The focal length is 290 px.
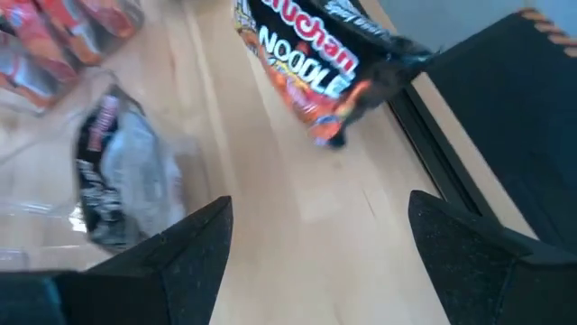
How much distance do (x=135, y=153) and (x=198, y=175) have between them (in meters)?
0.074

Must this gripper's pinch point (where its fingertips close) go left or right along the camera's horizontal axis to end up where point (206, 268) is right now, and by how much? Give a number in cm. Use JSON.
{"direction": "left", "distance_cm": 3.4}

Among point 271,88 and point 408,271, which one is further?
point 271,88

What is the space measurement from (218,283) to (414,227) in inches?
2.65

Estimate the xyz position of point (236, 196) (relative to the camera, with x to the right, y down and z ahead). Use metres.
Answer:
(-0.047, 0.030, 0.261)

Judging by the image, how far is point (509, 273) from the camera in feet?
0.203

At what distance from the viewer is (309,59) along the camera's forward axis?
6.71 inches

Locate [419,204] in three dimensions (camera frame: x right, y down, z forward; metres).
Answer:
(0.043, 0.014, 0.097)

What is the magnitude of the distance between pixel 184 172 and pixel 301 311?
0.171 meters

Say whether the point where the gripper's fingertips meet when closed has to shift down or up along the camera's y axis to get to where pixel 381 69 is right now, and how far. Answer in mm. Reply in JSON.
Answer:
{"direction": "up", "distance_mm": 66}

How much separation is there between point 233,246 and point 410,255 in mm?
139

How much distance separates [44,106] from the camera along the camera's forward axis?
1.387 ft

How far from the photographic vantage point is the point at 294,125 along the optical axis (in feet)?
0.861

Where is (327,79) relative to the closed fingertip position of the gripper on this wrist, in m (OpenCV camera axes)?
(0.012, -0.066, 0.060)

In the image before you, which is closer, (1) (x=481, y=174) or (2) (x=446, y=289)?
(2) (x=446, y=289)

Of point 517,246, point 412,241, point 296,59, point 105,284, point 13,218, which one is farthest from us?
point 13,218

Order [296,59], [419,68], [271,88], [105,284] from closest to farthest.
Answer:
[105,284]
[419,68]
[296,59]
[271,88]

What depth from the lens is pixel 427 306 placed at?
18.3 centimetres

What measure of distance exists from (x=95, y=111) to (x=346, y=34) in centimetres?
17.7

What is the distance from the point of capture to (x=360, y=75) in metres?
0.157

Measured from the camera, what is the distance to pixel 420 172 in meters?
0.211

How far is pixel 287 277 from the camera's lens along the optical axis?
22.2 cm

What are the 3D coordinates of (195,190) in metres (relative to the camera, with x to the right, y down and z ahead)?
(-0.091, 0.028, 0.280)

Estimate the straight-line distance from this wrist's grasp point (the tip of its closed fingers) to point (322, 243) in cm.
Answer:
12.0

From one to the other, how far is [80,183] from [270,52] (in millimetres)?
147

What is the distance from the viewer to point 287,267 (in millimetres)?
224

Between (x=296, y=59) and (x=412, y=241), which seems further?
(x=412, y=241)
